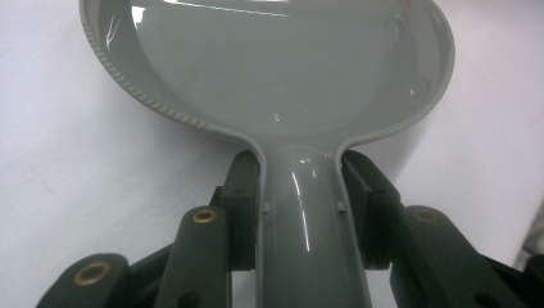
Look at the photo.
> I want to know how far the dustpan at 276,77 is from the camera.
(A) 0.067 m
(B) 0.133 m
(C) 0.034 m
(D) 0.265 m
(B) 0.133 m
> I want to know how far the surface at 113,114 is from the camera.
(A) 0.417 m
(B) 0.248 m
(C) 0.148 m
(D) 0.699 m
(C) 0.148 m
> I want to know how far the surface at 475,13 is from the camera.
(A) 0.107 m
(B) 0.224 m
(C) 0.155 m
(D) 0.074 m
(B) 0.224 m
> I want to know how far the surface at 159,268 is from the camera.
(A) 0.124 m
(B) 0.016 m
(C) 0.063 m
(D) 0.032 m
(C) 0.063 m
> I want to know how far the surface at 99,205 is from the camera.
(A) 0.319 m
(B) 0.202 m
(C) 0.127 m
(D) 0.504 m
(C) 0.127 m
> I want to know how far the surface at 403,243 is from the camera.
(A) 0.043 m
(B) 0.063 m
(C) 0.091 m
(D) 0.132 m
(B) 0.063 m
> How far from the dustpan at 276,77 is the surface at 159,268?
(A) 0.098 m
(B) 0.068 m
(A) 0.098 m
